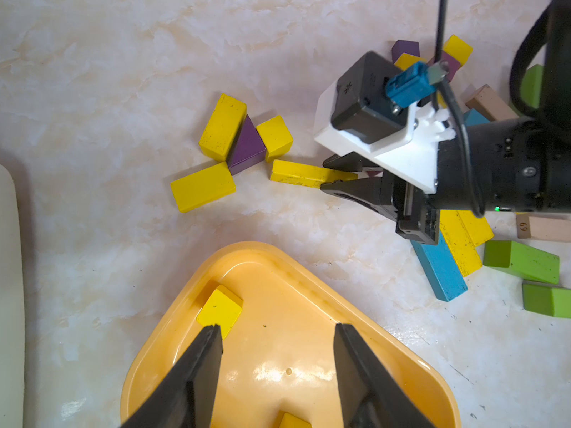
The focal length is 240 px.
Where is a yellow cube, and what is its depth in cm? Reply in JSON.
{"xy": [221, 311], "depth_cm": 20.9}
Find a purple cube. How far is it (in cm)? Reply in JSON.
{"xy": [404, 46], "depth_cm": 30.1}
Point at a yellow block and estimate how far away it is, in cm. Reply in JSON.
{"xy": [205, 186], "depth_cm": 24.3}
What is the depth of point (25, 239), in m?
0.228
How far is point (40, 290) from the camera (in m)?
0.223
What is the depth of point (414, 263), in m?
0.274
